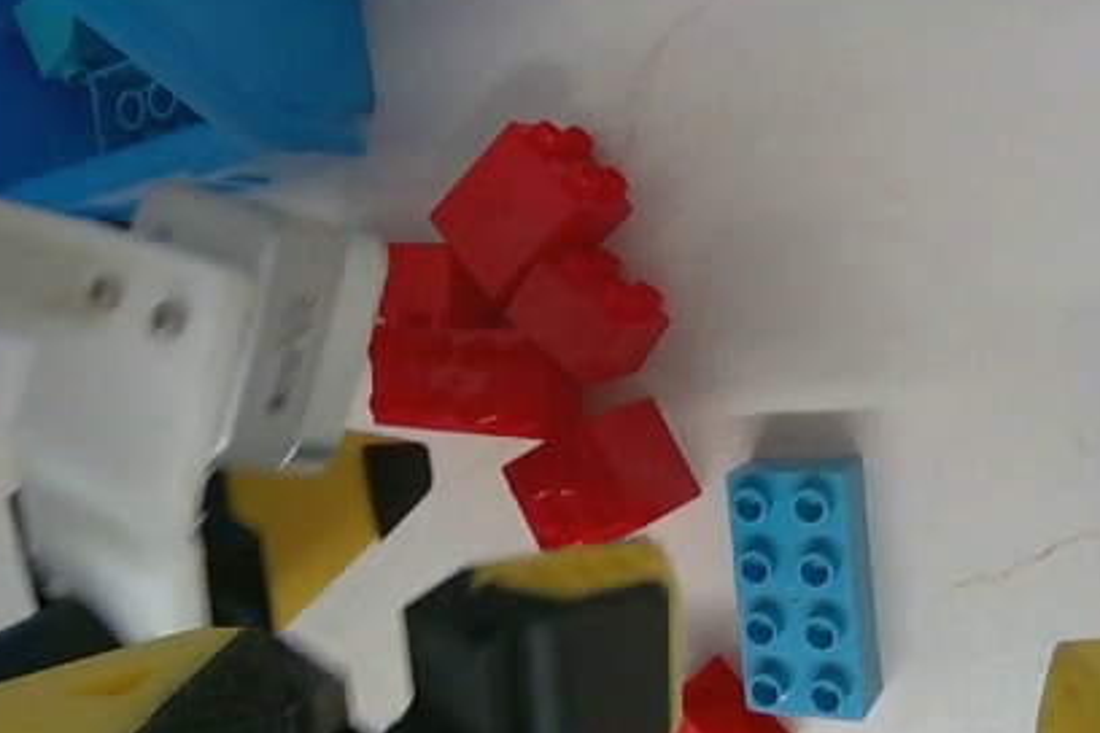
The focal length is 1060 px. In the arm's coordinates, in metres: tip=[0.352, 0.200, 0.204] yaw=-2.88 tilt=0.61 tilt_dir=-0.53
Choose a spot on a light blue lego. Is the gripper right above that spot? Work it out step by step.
Light blue lego: at (799, 516)
Where the gripper would land: (988, 411)
Error right in the picture: about -0.042 m
Error up in the picture: about -0.026 m
Picture right, in the arm's axes = (cos(yaw), sin(yaw)) = (cos(-2.88), sin(-2.88)) = (-0.966, -0.259)
Picture up, in the arm's axes = (-sin(yaw), cos(yaw)) = (0.259, -0.966)
Move = error right * picture right + error up * picture up = -0.042 * (-0.966, -0.259) + (-0.026) * (0.259, -0.966) = (0.034, 0.036) m
Goal = tip + move = (0.352, 0.200) + (0.034, 0.036) = (0.386, 0.236) m
Distance to move = sqrt(0.034^2 + 0.036^2) = 0.050 m
Lined up (within 0.02 m)? 0.050 >= 0.02, so no
